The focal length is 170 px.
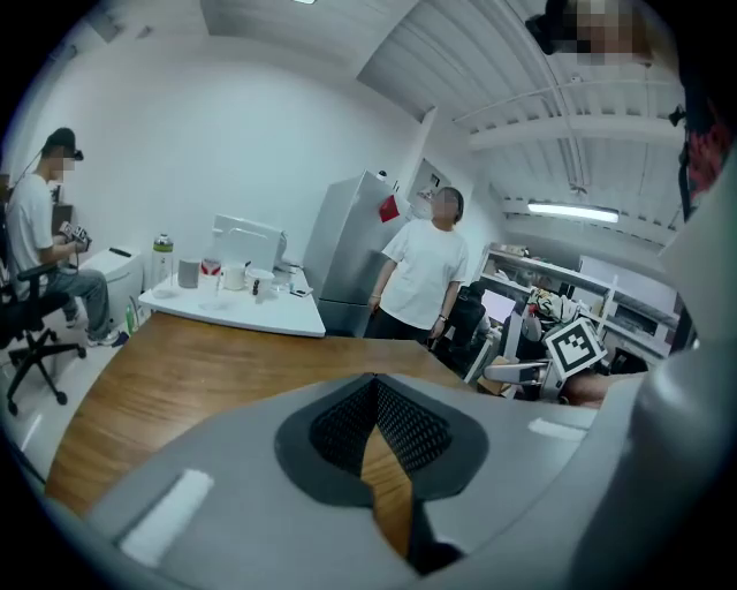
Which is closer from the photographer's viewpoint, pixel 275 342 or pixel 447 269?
pixel 275 342

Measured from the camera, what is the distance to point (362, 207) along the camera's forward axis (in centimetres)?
102.2

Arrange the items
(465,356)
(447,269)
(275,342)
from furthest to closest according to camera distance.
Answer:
(465,356)
(447,269)
(275,342)

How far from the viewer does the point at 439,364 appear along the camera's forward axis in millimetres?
702

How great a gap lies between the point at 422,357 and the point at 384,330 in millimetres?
430

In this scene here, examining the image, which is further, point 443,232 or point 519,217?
point 519,217

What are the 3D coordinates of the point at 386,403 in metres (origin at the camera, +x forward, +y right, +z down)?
(0.091, 0.009, 0.065)

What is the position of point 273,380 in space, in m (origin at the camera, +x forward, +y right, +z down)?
(0.345, -0.224, 0.205)

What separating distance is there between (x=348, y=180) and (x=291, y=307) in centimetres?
94.7

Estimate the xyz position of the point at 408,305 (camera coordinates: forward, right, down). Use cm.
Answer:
(103.3, 22.4, 8.4)

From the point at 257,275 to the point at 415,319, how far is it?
0.868 metres

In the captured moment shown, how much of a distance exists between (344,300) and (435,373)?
793mm

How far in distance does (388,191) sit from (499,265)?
2853 mm

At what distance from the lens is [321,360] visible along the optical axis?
481mm

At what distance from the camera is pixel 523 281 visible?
251.1 cm

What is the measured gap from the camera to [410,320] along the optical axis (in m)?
1.048

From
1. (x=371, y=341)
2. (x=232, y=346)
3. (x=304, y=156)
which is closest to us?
(x=232, y=346)

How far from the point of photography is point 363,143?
1374mm

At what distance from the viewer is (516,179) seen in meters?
2.012

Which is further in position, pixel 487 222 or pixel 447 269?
pixel 487 222

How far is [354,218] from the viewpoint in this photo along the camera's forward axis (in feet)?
3.350

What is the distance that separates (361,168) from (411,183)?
514 millimetres

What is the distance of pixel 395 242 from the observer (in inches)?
43.70
